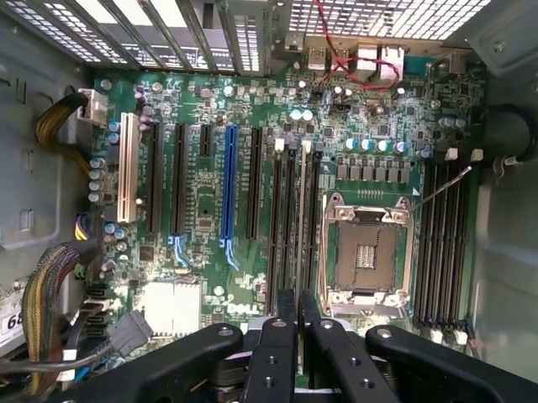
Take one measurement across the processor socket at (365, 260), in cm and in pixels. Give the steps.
Actual size ≈ 8.2 cm
Edge pixels: (364, 304), (368, 206)
Size in the image = √((368 − 364)² + (304 − 206)²) = 98 px
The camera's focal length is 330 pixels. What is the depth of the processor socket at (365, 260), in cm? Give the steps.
Distance from the camera = focal length × actual size / size in the image = 330 × 8.2 / 98 = 27.6 cm
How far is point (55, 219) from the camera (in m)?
0.240
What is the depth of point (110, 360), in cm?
27.5
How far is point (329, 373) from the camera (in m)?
0.089
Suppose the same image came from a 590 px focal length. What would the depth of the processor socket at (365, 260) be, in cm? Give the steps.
Distance from the camera = focal length × actual size / size in the image = 590 × 8.2 / 98 = 49.4 cm
